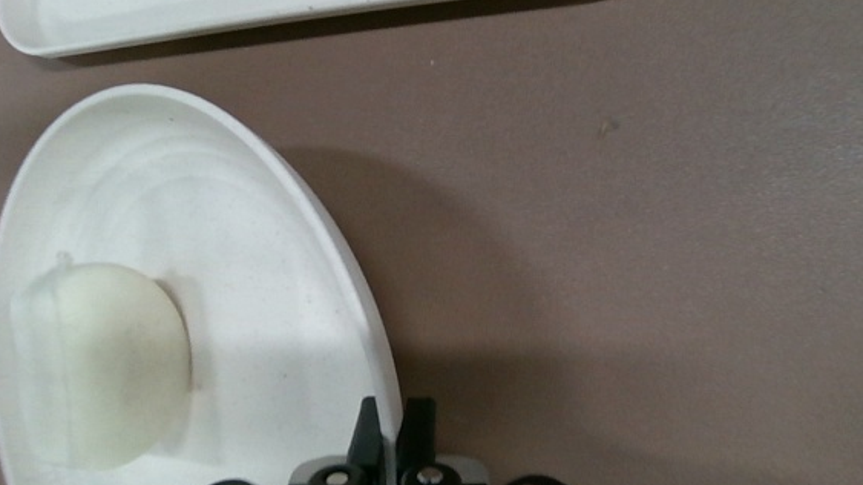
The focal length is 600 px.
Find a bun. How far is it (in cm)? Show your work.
Position in the image: (105, 367)
Opposite edges: (101, 263), (101, 470)
Apparent size = 470 - 263 = 207 px
Actual size ≈ 6.7 cm
Depth = focal length · actual size / apparent size = 600 · 6.7 / 207 = 19.4 cm
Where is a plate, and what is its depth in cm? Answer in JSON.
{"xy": [252, 307], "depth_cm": 20.5}
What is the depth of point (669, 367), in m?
0.166
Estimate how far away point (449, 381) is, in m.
0.187
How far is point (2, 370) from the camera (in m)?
0.220
